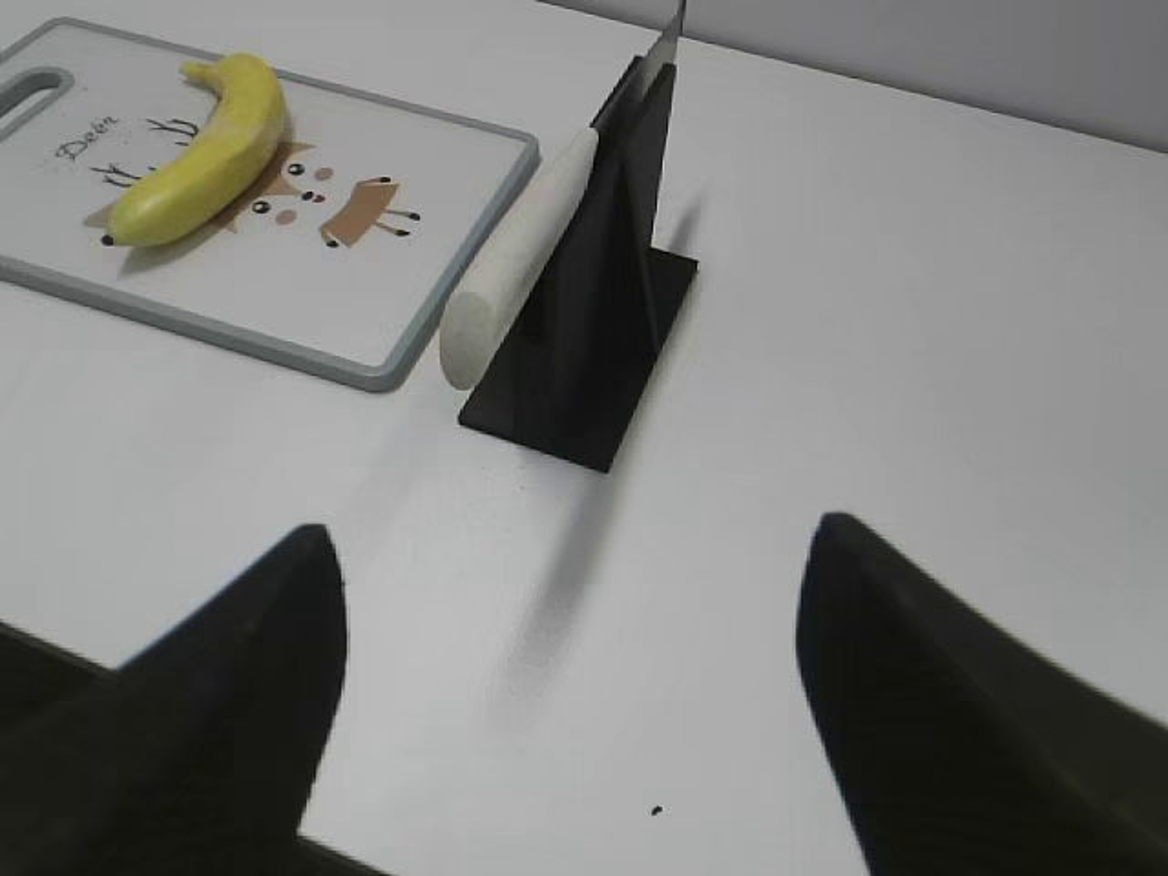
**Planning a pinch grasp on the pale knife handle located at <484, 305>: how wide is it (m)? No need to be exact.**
0.02m

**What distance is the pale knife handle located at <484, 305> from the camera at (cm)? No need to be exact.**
28cm

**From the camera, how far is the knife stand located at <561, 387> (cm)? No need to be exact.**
41cm

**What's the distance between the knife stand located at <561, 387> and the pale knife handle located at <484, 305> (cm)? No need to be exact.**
13cm

